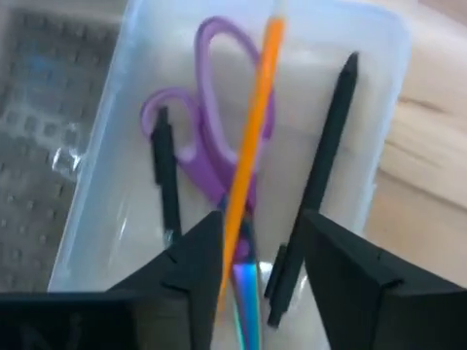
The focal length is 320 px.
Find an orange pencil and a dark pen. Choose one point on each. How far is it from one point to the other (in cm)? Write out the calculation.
Orange pencil: at (245, 157), depth ≈ 15.4 cm
Dark pen: at (289, 261), depth ≈ 16.3 cm
Difference across the image ≈ 5.7 cm
Depth difference = 16.3 - 15.4 = 0.9 cm
Straight-line distance = √(difference across the image² + depth difference²) = √(5.7² + 0.9²) = 5.8 cm
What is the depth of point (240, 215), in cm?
15.5
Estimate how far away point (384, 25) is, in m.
0.168
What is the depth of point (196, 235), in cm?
8.3
